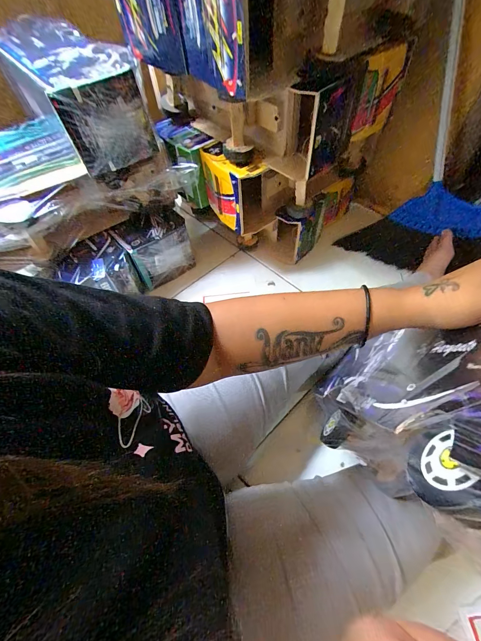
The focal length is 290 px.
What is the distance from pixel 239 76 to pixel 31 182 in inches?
17.09

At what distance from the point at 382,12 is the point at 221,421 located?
2.240ft

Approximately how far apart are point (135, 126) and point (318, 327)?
1.648ft

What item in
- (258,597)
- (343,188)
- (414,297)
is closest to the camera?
(414,297)

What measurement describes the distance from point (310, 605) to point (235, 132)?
0.720 meters

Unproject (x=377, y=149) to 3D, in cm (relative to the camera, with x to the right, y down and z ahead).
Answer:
(33.9, -41.8, 70.8)

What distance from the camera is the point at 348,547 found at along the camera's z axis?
32.3 cm

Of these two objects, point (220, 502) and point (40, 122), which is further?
point (40, 122)

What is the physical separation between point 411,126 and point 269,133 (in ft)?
1.233

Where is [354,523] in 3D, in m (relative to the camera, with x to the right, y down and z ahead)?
(0.140, 0.246, 0.343)

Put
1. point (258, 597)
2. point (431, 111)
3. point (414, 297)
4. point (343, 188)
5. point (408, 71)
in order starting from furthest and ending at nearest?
point (343, 188) → point (431, 111) → point (408, 71) → point (258, 597) → point (414, 297)

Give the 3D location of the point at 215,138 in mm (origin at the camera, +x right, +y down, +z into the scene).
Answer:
(-51, -391, 631)

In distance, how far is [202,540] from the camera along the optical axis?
0.325 m

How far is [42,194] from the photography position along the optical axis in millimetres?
564

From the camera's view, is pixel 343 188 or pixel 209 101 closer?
pixel 209 101

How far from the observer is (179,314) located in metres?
0.266

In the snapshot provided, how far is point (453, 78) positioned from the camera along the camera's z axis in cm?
57.4

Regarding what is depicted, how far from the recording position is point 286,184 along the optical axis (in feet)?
2.120

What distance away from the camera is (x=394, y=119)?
2.119 ft

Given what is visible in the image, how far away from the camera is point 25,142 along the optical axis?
654 mm

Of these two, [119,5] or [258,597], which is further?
[119,5]

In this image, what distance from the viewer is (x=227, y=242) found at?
85.0cm

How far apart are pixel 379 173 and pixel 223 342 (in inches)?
29.20
